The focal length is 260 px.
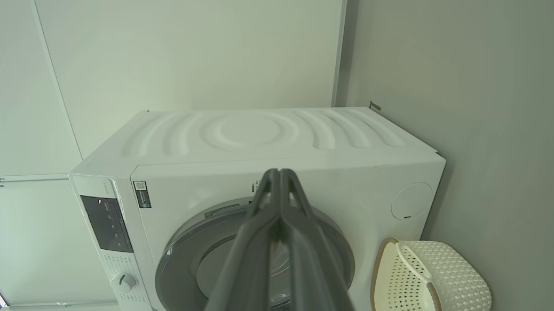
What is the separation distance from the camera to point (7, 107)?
0.88 meters

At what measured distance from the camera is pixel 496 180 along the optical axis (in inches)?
19.45

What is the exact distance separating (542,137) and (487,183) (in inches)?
5.20

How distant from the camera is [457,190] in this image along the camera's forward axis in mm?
584

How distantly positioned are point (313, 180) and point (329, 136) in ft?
0.49

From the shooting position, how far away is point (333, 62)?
1.04 metres

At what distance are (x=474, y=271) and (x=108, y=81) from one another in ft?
3.87

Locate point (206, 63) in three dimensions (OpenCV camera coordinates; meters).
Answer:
(-0.257, -0.338, 0.950)

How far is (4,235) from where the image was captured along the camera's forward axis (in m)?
1.08

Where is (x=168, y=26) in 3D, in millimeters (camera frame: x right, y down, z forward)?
(-368, -440, 873)

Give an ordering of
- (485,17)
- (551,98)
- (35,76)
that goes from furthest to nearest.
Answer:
(35,76), (485,17), (551,98)

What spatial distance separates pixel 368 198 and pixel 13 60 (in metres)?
1.19

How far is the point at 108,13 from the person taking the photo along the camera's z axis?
2.694 feet

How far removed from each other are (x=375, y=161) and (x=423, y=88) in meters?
0.29

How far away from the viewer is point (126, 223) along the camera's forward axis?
0.50 metres

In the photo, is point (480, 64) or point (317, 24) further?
point (317, 24)

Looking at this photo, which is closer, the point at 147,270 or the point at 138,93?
the point at 147,270

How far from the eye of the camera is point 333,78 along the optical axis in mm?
1073

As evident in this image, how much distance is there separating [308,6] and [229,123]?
577 mm

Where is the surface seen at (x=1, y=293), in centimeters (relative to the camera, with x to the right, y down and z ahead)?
(-137.9, 69.6, 120.9)

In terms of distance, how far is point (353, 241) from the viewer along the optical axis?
2.077 ft

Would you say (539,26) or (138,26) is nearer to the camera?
(539,26)

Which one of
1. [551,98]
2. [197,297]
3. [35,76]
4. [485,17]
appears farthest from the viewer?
[35,76]
